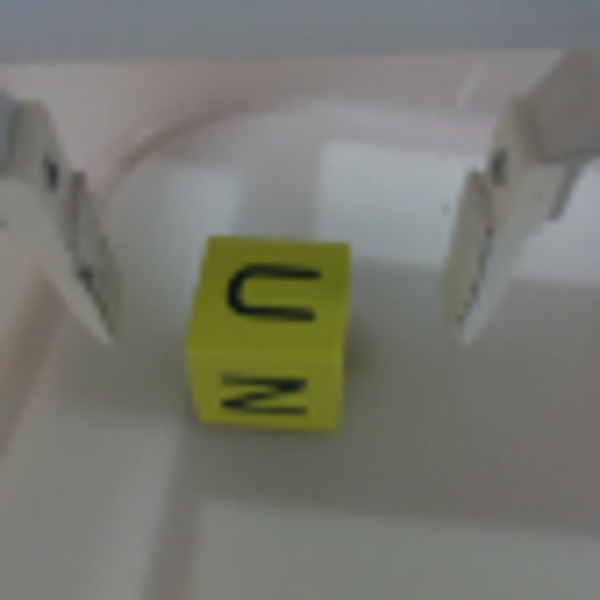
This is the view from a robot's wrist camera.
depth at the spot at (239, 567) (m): 0.166
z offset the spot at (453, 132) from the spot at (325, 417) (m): 0.075
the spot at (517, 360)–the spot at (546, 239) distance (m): 0.046
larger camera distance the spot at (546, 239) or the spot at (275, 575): spot at (546, 239)
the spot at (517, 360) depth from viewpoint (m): 0.201
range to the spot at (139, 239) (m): 0.222
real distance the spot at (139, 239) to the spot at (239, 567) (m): 0.102
